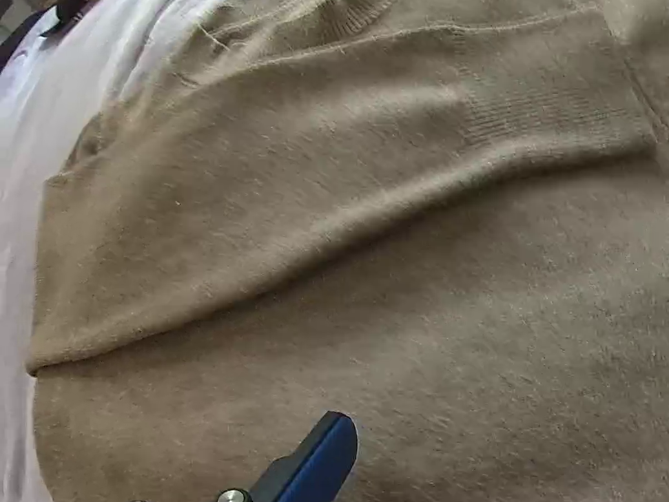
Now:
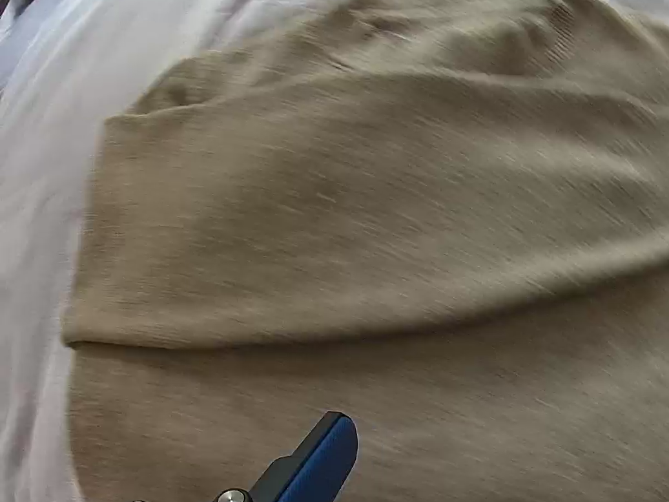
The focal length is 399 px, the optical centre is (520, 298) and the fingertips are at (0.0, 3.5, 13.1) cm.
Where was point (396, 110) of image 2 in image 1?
[225, 109]
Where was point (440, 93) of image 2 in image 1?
[259, 82]
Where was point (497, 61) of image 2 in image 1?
[314, 34]
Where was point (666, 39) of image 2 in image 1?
out of view
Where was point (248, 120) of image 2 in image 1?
[131, 154]
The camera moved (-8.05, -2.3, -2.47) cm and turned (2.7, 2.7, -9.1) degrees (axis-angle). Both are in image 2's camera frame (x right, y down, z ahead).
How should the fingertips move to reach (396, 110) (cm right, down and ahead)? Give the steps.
Same point in image 1: (225, 109)
Lens distortion: too large to triangulate
Depth by eye: about 16.9 cm
Right of the camera: about -5.9 cm
Down from the camera: about -9.0 cm
Offset = (right, down, depth) - fingertips = (-5.9, -9.0, 16.9) - (0.0, 3.5, 13.1) = (-5.9, -12.5, 3.8) cm
Would closing now pinch that exact spot? no
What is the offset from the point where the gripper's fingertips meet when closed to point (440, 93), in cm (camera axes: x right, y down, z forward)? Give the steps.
Same point in image 1: (259, 82)
Lens distortion: too large to triangulate
Depth by eye: about 17.4 cm
Right of the camera: about -3.9 cm
Down from the camera: about -10.0 cm
Offset = (right, down, depth) - fingertips = (-3.9, -10.0, 17.4) - (0.0, 3.5, 13.1) = (-3.9, -13.5, 4.3) cm
Would closing now pinch that exact spot? no
